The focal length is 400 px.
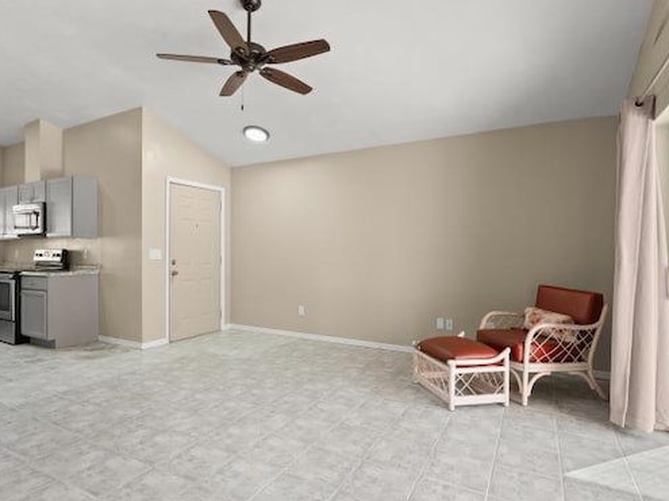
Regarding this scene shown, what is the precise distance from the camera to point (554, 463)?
2388 mm

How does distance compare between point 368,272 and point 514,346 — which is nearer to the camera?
point 514,346

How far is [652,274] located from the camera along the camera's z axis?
280 cm

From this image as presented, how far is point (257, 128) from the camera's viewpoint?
5.03m

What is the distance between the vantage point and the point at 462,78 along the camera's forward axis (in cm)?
373

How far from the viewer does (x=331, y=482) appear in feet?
6.88

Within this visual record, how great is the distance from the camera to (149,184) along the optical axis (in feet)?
15.9

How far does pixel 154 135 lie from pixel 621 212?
4.85 meters

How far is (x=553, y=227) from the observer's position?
167 inches

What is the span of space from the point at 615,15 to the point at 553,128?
4.67ft

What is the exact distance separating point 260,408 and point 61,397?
66.0 inches

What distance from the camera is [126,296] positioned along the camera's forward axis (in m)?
4.88

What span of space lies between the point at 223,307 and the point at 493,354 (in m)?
4.06

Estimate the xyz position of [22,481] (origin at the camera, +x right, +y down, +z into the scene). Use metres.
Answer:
(-1.64, 1.21, 1.97)

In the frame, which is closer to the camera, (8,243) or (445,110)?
(445,110)

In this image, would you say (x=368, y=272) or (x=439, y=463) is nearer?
(x=439, y=463)

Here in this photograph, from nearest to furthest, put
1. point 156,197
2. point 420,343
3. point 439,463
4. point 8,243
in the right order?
1. point 439,463
2. point 420,343
3. point 156,197
4. point 8,243

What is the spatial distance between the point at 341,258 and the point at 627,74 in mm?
3358

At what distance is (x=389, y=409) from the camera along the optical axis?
3.12 m

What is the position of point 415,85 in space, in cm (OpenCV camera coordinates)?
(76, -157, 388)

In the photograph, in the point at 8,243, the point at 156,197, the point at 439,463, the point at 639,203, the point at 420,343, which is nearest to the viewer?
the point at 439,463

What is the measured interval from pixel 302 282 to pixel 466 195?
2.43 m

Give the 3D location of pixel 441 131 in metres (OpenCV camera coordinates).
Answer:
(1.20, -1.35, 4.64)
